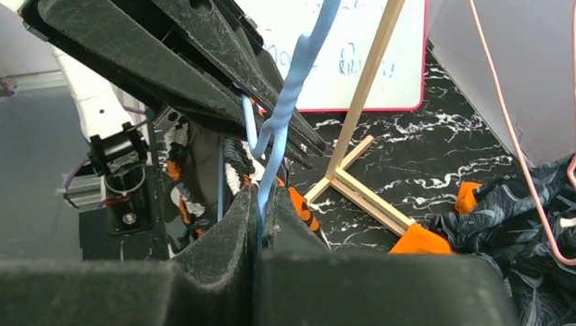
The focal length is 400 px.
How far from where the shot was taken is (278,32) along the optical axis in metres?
0.764

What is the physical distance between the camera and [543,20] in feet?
2.473

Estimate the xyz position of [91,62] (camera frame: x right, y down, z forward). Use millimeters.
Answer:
(-88, -45, 177)

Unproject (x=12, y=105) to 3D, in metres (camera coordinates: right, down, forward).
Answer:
(-0.537, -0.113, 0.768)

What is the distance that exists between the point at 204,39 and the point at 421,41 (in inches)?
28.90

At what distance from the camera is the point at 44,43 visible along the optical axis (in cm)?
77.2

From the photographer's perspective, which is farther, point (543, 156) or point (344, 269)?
point (543, 156)

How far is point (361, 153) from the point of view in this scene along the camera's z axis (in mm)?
794

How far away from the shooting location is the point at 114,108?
553 mm

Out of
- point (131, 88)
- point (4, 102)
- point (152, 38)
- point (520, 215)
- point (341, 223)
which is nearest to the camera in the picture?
point (152, 38)

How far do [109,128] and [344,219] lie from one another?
1.331 ft

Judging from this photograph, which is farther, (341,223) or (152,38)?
(341,223)

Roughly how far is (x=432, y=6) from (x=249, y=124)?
0.975 meters

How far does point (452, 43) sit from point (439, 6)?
99 millimetres

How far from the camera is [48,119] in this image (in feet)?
2.491

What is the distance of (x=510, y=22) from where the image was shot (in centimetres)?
82.2

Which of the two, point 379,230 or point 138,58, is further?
point 379,230

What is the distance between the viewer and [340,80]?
798mm

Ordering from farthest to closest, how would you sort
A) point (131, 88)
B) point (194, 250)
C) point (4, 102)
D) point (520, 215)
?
point (4, 102) > point (520, 215) > point (131, 88) > point (194, 250)

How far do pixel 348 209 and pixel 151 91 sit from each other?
58.2cm

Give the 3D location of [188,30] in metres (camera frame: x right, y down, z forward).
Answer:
(-0.041, -0.054, 0.161)

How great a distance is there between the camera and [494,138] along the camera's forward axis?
868 millimetres

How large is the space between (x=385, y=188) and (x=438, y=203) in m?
0.101
